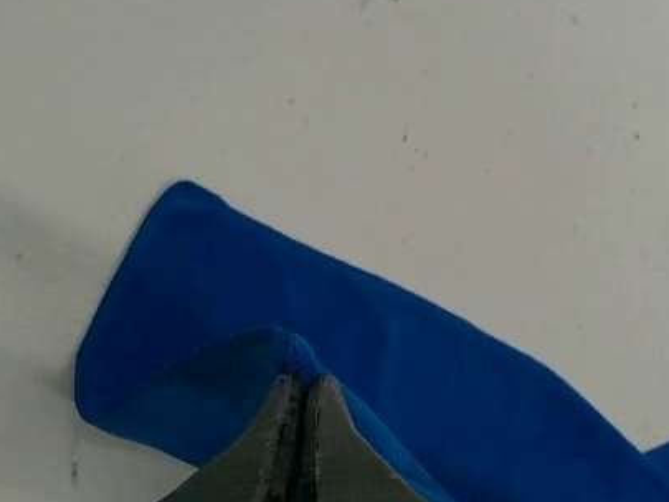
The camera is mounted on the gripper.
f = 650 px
Between the surface at x=631, y=392 and the surface at x=422, y=73, which is further from where the shot was taken?
the surface at x=631, y=392
From the camera's point of view, is the surface at x=384, y=73 more than 0.8 meters away? Return a boolean.
false
Find the distance between the surface at x=410, y=75 and the camera. (in metres) A rough figure will do.
0.40 meters
distance camera the surface at x=549, y=340
(in metres) A rough figure will do.
0.43 meters
How long would a straight line from the surface at x=631, y=392 to the surface at x=410, y=75 be (metres)? A rough figure will do.
0.29 meters
